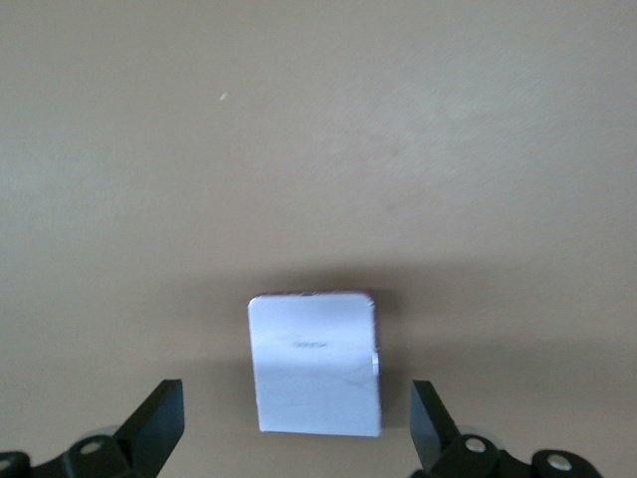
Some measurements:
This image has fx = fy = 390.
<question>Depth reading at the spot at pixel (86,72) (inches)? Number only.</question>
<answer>9.8</answer>
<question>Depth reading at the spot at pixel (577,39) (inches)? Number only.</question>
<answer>7.9</answer>
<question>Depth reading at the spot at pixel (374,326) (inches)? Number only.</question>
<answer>8.5</answer>
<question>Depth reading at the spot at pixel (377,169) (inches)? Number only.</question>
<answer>8.8</answer>
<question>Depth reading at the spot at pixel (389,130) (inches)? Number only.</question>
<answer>8.7</answer>
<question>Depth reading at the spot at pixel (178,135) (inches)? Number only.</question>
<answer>9.5</answer>
